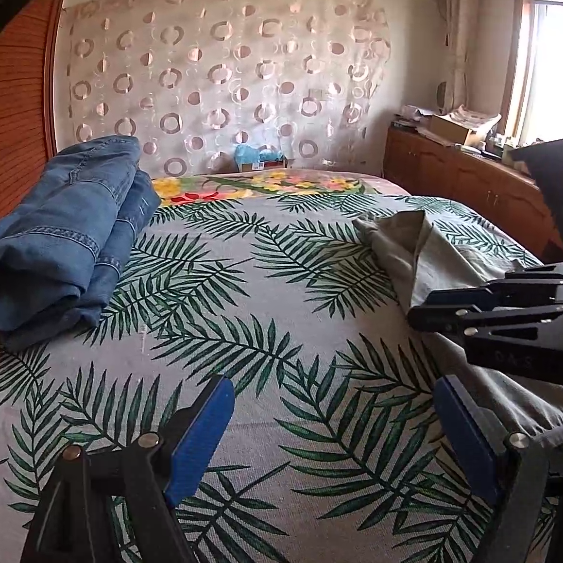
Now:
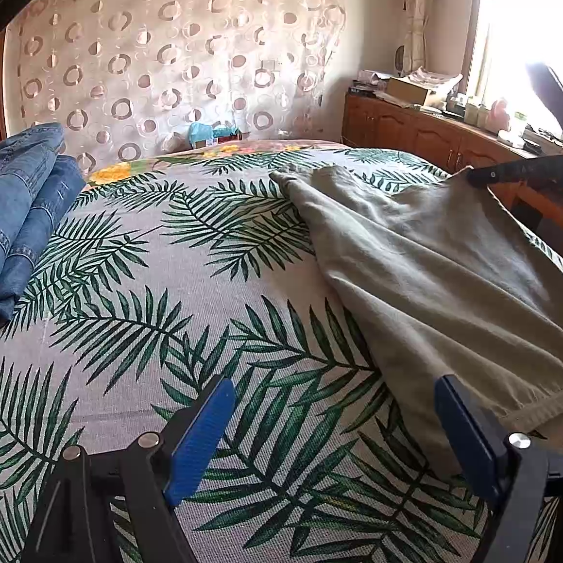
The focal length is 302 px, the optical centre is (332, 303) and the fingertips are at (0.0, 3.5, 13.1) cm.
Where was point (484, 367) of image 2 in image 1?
[527, 397]
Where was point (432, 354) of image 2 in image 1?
[495, 386]
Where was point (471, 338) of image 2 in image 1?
[518, 374]
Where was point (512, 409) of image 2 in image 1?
[546, 428]
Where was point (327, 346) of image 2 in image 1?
[414, 377]
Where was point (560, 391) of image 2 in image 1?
out of view
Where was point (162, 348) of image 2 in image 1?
[278, 371]
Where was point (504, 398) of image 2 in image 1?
[541, 420]
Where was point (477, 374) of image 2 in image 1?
[522, 402]
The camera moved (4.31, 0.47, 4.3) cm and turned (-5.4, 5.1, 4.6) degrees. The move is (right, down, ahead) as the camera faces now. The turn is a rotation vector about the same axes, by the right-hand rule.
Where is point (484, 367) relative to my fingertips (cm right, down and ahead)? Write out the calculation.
Match in image 1: (527, 397)
Lens distortion: too large to triangulate
Estimated depth ~ 14.0 cm
Right of the camera ~ 7.9 cm
Down from the camera ~ 3.3 cm
Offset = (right, down, depth) - fingertips = (7.9, 3.3, 14.0) - (0.0, 3.5, 13.1) = (7.9, -0.2, 0.9) cm
Would closing now pinch that exact spot? no
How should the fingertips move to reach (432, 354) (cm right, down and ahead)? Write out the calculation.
Match in image 1: (495, 386)
Lens distortion: too large to triangulate
Estimated depth ~ 14.2 cm
Right of the camera ~ 4.9 cm
Down from the camera ~ 2.5 cm
Offset = (right, down, depth) - fingertips = (4.9, 2.5, 14.2) - (0.0, 3.5, 13.1) = (4.9, -1.0, 1.1) cm
Would closing now pinch that exact spot? maybe
